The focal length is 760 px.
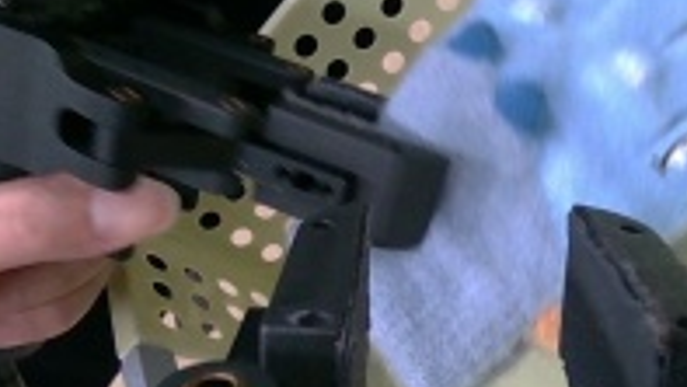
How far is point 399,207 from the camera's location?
6.52 inches

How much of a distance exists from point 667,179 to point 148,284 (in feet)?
0.556

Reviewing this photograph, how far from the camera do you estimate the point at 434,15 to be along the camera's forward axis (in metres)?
0.276

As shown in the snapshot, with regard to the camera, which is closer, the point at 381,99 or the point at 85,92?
the point at 85,92

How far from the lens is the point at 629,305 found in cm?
7.8

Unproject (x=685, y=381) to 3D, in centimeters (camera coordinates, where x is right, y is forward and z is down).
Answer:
(3.3, 7.0, 1.8)

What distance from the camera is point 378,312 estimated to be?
0.581ft

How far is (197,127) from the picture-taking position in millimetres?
167

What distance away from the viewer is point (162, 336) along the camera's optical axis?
9.47 inches

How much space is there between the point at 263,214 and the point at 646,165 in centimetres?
16.7

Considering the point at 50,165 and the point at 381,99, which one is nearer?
the point at 50,165

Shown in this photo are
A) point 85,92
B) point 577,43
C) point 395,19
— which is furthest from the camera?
point 395,19

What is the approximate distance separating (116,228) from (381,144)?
0.065 m

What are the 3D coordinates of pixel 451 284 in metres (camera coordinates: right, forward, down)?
(0.025, 0.169, 0.020)

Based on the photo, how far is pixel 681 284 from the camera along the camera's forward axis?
0.258 feet

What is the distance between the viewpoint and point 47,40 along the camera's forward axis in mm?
160

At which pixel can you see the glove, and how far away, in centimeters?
(605, 95), 17.0 centimeters

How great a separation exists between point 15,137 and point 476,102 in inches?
3.95
